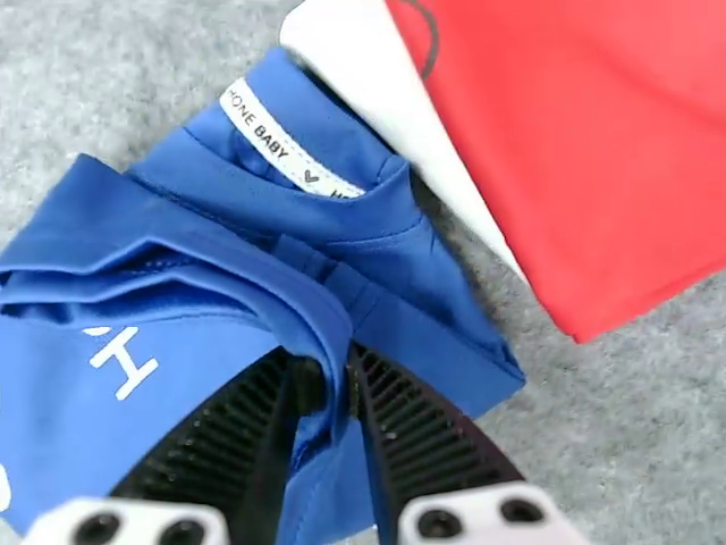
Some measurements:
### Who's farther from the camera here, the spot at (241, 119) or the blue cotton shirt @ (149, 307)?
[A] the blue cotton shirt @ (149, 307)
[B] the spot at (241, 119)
[B] the spot at (241, 119)

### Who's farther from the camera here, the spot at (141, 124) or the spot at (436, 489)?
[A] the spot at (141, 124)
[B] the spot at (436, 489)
[A] the spot at (141, 124)

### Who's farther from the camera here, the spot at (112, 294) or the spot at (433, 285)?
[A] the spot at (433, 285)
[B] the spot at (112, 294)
[A] the spot at (433, 285)

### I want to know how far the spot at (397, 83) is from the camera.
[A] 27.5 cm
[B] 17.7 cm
[B] 17.7 cm

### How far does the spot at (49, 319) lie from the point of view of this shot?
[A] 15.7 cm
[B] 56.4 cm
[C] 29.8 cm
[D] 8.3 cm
[A] 15.7 cm

